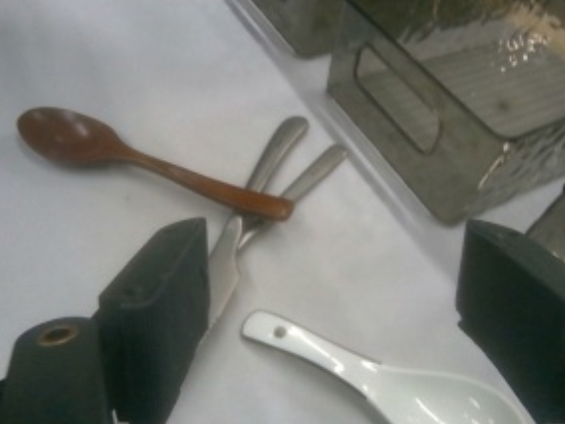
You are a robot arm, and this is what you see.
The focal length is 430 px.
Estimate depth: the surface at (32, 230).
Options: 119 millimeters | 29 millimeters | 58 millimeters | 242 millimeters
242 millimeters

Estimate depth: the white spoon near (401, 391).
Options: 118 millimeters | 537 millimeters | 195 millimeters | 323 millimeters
195 millimeters

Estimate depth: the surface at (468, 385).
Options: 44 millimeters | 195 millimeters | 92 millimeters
195 millimeters

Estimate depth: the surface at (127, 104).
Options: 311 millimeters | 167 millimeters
311 millimeters

